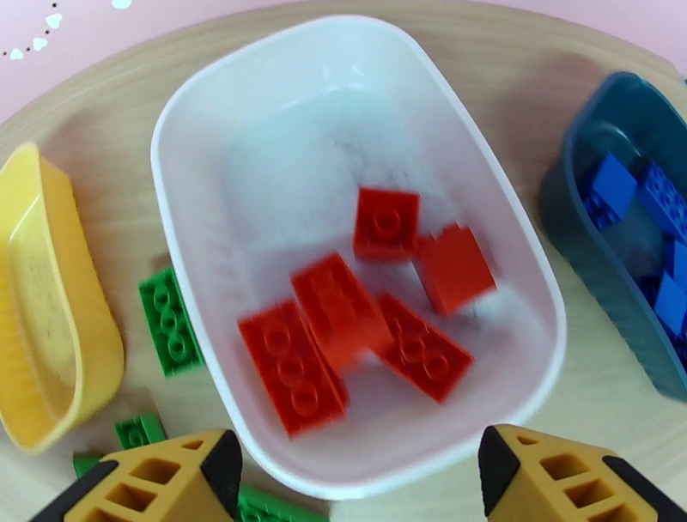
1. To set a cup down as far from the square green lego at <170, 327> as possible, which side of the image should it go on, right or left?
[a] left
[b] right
[b] right
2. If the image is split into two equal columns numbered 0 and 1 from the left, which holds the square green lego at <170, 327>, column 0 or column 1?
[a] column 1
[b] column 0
[b] column 0
